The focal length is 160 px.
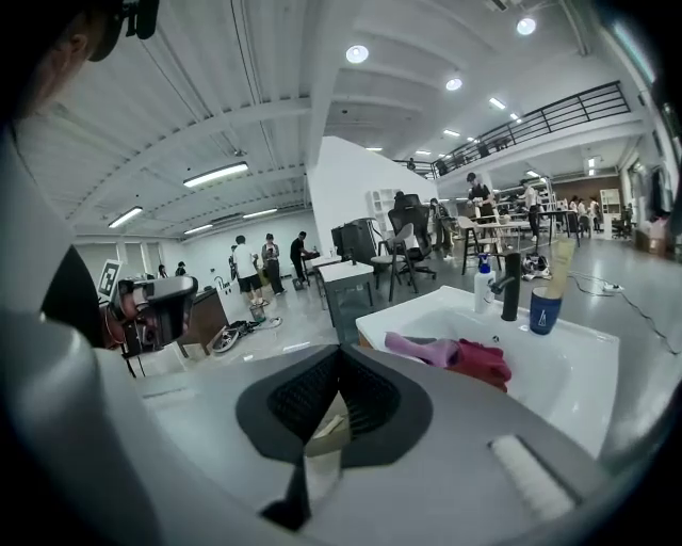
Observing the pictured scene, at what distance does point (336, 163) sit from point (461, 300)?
13.770 feet

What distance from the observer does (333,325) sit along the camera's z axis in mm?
1974

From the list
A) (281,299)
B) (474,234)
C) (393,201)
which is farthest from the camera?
(393,201)

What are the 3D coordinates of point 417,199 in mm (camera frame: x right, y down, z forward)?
(945, -809, 1816)

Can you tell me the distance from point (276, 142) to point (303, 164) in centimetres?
110.3

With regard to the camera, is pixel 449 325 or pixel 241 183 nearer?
pixel 449 325

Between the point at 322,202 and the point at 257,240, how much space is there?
121.29 inches

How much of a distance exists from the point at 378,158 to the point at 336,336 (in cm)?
467.3

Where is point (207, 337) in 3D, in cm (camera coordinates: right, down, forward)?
(-180.9, 98.2, 169.5)

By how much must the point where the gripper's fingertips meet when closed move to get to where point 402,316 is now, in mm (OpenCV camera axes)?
(207, 114, 387)

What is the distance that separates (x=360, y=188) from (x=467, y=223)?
111.01 inches

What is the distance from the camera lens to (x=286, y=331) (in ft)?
6.816

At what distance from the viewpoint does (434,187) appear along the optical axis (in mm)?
4822

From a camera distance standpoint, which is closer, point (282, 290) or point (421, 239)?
point (421, 239)

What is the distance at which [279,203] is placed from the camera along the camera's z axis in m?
4.670

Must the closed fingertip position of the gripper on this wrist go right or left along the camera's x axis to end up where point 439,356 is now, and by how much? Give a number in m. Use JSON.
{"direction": "right", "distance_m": 0.215}

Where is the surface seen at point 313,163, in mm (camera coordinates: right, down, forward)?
(-544, -2018, 2878)

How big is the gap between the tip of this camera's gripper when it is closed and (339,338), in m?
1.334

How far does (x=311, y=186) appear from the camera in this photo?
3.033 meters

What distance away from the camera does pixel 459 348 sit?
1.023 ft

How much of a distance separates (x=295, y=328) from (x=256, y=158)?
3.082m

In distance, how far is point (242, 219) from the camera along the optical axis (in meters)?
4.711

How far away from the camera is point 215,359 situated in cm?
149.9

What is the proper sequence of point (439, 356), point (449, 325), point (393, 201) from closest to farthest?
point (439, 356), point (449, 325), point (393, 201)

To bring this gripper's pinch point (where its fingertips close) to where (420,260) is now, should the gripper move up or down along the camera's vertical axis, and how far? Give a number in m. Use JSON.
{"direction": "up", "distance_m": 0.108}

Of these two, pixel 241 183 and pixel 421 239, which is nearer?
pixel 421 239

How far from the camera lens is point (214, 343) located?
170.6 cm
